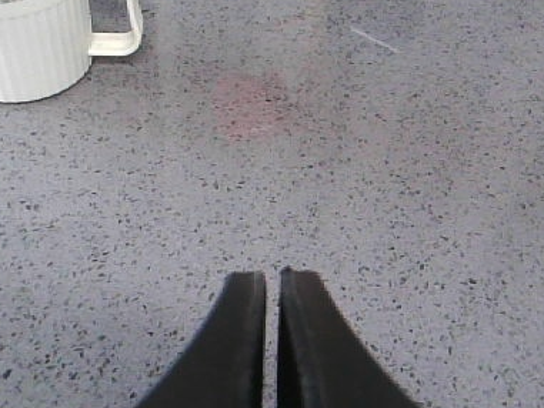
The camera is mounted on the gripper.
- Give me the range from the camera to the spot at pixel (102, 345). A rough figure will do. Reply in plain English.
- It's roughly 281 mm from the lens.
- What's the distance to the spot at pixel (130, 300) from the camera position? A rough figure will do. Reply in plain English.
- It's 294 mm away.
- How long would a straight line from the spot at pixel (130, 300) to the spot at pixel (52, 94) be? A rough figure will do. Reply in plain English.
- My estimate is 137 mm.
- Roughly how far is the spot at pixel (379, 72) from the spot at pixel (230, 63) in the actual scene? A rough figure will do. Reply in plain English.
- It's about 86 mm.
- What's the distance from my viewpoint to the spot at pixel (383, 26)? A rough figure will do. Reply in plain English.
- I'd estimate 432 mm.
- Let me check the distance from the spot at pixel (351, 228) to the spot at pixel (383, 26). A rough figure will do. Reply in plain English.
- roughly 166 mm
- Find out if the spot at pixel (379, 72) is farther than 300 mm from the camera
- yes
